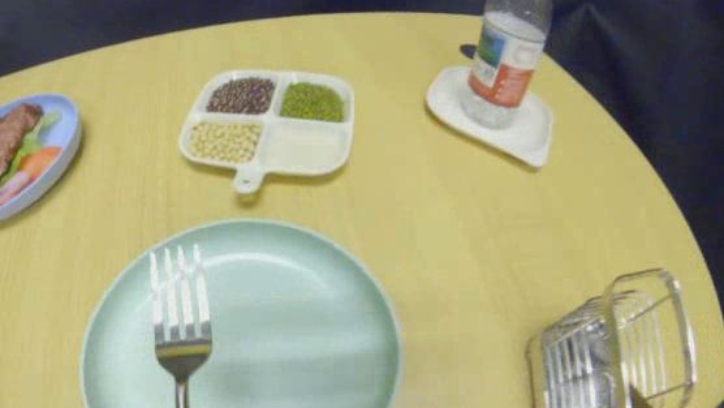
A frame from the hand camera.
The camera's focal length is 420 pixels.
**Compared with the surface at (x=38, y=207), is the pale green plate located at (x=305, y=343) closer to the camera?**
Yes.

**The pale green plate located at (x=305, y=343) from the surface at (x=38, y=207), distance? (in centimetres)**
29.1

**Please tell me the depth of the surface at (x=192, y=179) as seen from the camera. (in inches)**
14.0

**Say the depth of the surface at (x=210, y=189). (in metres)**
0.349

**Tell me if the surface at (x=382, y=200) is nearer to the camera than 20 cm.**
No.

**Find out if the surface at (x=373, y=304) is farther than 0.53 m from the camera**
No.

